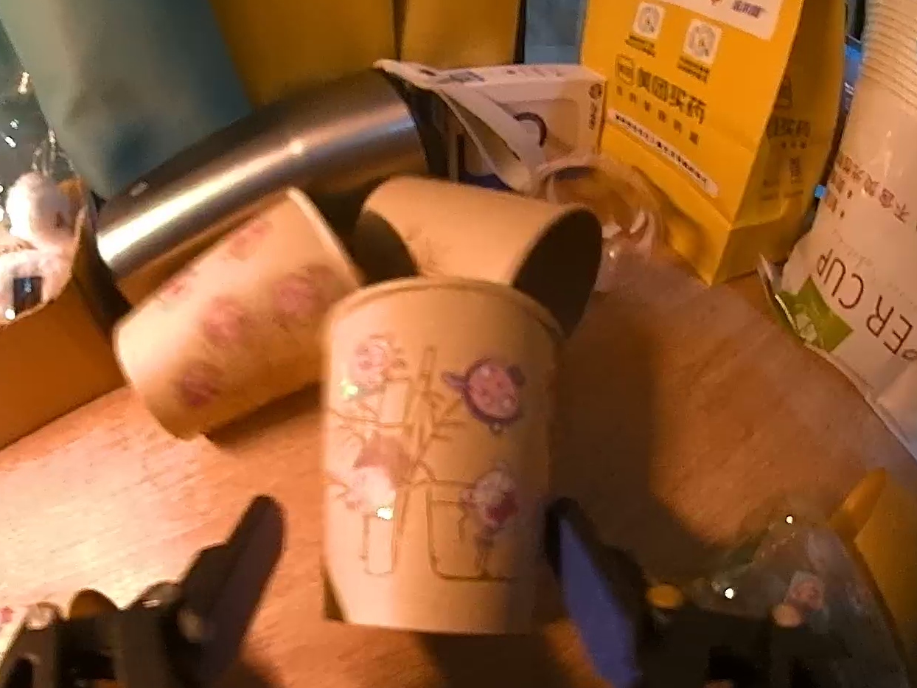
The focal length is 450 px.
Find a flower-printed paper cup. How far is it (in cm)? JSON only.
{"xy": [440, 369], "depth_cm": 10.1}
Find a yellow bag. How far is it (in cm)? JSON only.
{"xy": [685, 96], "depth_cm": 15.7}
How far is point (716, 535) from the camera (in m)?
0.134
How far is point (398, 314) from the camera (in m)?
0.107
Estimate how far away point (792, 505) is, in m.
0.134
